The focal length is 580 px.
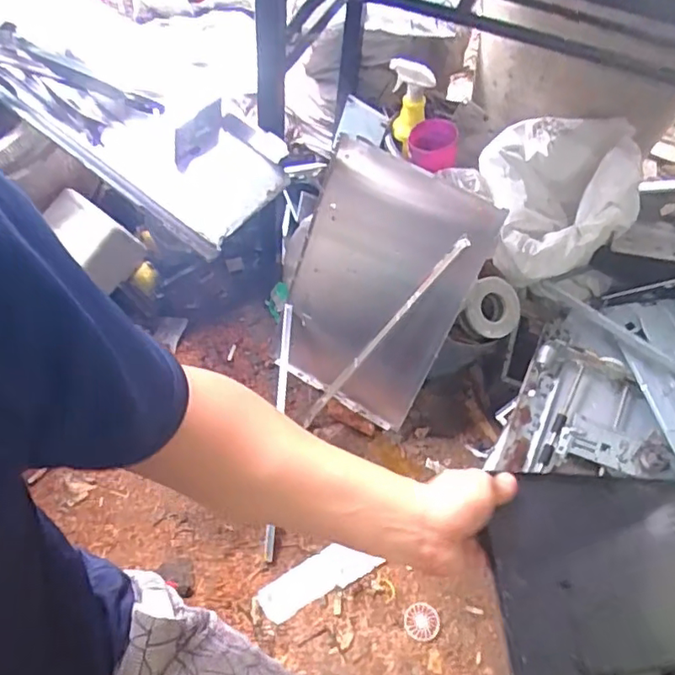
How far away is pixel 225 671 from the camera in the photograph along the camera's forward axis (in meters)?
0.422

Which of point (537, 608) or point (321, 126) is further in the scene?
point (321, 126)

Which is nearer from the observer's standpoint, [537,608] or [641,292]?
[537,608]

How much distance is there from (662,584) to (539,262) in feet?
1.756

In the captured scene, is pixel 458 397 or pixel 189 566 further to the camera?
pixel 458 397

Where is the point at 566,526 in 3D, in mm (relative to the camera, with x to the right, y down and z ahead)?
(206, 170, 518)

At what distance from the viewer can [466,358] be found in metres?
1.012

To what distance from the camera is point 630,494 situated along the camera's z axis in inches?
21.75

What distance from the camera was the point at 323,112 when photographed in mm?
1204

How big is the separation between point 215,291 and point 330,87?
475 mm

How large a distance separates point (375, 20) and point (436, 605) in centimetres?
95.1

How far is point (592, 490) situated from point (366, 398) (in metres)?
0.512

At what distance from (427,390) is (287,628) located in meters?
0.460

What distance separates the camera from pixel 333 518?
0.417 m

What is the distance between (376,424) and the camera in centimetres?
99.5

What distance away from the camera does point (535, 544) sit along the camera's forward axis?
49.6cm

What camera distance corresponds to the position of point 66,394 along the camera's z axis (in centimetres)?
24.6

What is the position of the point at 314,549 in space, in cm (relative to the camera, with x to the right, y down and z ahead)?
(-3.6, 33.3, 90.7)

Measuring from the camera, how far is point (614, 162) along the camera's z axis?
95.4 centimetres

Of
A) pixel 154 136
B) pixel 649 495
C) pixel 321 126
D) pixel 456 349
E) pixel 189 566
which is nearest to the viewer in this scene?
pixel 649 495

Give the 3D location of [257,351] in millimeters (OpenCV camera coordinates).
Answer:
(-151, 26, 1079)

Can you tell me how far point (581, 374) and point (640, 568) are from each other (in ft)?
1.439

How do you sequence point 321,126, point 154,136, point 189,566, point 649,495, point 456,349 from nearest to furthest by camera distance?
point 649,495 < point 154,136 < point 189,566 < point 456,349 < point 321,126
